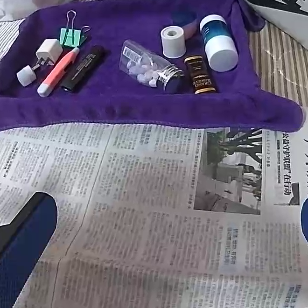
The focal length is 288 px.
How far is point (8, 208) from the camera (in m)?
0.244
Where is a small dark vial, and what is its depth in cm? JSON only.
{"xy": [199, 75], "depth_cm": 32.0}
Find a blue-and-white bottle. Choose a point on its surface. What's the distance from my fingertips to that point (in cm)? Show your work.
Where the fingertips would meet: pixel (182, 192), depth ~ 12.9 cm
Blue-and-white bottle: pixel (218, 42), depth ~ 31.8 cm
Ahead = object depth - fingertip depth = 31.8 - 12.9 = 18.9 cm
Right of the fingertips ~ 4.3 cm
Down from the fingertips ~ -11.7 cm
Straight-line distance = sqrt(ahead**2 + right**2 + down**2) = sqrt(18.9**2 + 4.3**2 + (-11.7)**2) = 22.6 cm
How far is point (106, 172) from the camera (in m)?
0.270
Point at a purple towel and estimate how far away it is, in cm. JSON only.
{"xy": [127, 103], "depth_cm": 28.0}
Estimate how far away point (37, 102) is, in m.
0.290
